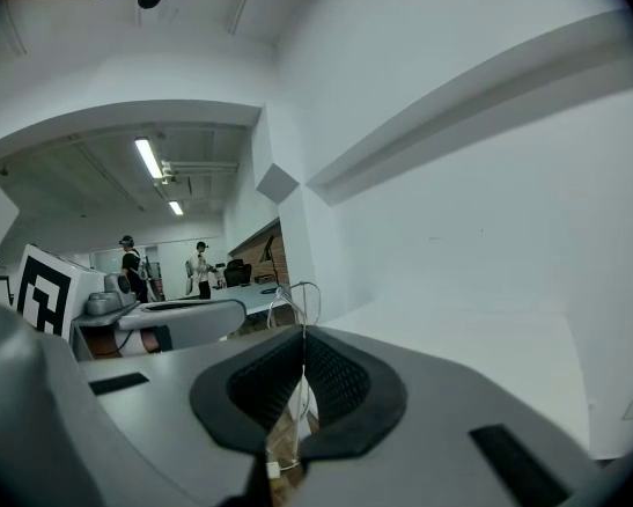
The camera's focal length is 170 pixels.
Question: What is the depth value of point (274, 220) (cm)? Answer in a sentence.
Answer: Looking through the camera, point (274, 220) is about 166.9 centimetres away.

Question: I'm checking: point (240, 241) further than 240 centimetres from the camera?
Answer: Yes

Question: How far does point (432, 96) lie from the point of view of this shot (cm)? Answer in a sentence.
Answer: Looking through the camera, point (432, 96) is about 36.2 centimetres away.

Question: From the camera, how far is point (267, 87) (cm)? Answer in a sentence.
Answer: From where the picture was taken, point (267, 87) is about 100.5 centimetres away.

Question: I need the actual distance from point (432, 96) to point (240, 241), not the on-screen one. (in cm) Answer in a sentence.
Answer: The actual distance between point (432, 96) and point (240, 241) is close to 346.9 centimetres.

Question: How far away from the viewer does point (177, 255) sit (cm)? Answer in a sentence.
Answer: Point (177, 255) lies at roughly 410.7 centimetres from the camera.

